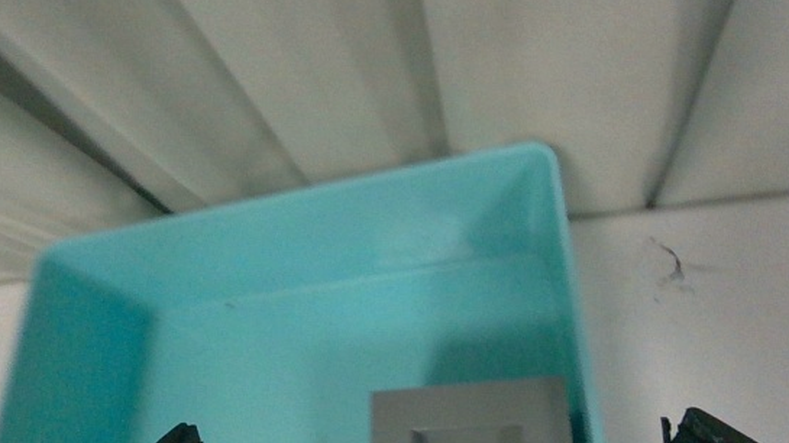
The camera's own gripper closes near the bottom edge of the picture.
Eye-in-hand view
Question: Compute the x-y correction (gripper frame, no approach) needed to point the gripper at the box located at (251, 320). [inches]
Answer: 3.6 inches left, 6.0 inches down

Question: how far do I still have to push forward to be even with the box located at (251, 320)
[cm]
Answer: ~27.9 centimeters

